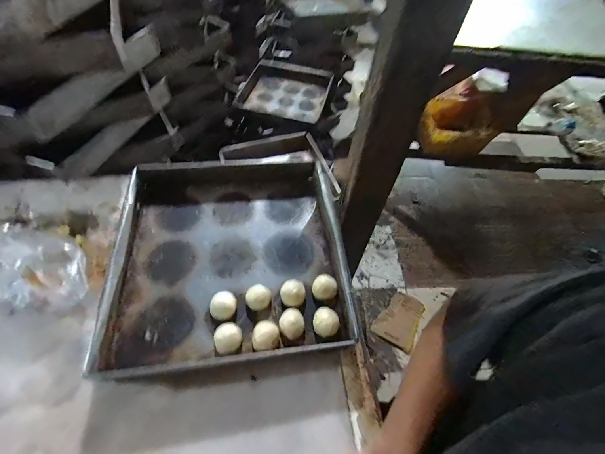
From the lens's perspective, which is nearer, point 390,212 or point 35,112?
point 35,112

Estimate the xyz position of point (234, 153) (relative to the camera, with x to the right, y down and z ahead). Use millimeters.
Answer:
(-305, -330, 1265)

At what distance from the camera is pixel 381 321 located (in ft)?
4.803

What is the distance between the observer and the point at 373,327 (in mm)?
1446

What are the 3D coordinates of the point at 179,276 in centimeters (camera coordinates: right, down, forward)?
(-23.5, 9.4, 54.1)

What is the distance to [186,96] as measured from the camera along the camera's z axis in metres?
1.251

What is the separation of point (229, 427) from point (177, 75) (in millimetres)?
1280

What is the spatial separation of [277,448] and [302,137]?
1.183 metres

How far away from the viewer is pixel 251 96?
152.3 cm

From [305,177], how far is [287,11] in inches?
59.83

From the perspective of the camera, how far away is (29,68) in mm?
524

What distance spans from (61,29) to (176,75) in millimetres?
677

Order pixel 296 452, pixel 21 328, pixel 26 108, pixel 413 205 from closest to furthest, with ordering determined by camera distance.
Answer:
pixel 296 452 < pixel 21 328 < pixel 26 108 < pixel 413 205

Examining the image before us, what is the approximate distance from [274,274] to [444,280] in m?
1.359

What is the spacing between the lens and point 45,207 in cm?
60.1

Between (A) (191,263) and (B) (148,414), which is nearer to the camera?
(B) (148,414)

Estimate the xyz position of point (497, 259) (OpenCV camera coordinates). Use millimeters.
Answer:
(1196, 198, 1735)

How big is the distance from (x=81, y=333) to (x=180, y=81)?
43.18 inches

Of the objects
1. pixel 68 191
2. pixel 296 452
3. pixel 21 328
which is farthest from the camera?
pixel 68 191

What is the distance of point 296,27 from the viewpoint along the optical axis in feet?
5.583

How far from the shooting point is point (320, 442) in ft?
1.383

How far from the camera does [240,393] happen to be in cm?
44.5
